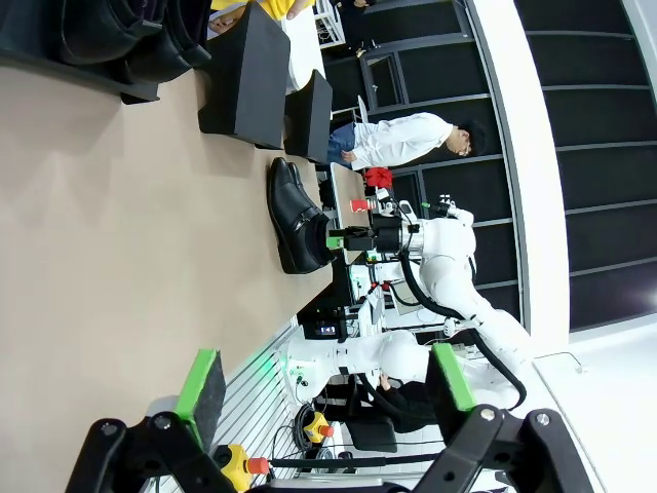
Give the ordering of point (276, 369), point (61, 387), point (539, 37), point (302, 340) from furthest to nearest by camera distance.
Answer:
point (539, 37) → point (302, 340) → point (276, 369) → point (61, 387)

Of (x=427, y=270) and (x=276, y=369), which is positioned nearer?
(x=427, y=270)

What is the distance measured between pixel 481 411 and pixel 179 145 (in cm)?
51.9

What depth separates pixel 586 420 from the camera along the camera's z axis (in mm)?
2575

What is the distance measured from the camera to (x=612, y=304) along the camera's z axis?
148.19 inches

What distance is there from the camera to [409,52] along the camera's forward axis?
436.0cm

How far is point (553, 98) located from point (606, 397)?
3.396m

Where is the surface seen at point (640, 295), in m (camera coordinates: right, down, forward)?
(4.070, 0.563, 3.607)

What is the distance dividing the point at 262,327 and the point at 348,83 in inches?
186.47

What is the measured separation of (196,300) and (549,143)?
14.721 feet

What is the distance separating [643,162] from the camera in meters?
3.341

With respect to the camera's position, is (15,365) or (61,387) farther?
(61,387)

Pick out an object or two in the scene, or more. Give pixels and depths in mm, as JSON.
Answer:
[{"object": "shoes", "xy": [296, 217], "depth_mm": 808}]

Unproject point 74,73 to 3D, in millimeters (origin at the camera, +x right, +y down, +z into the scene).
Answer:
(-225, -158, 248)

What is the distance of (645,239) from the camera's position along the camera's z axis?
348.9 centimetres

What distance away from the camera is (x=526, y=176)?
3878mm

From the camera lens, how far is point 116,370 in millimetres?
332

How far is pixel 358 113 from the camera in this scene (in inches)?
181.08
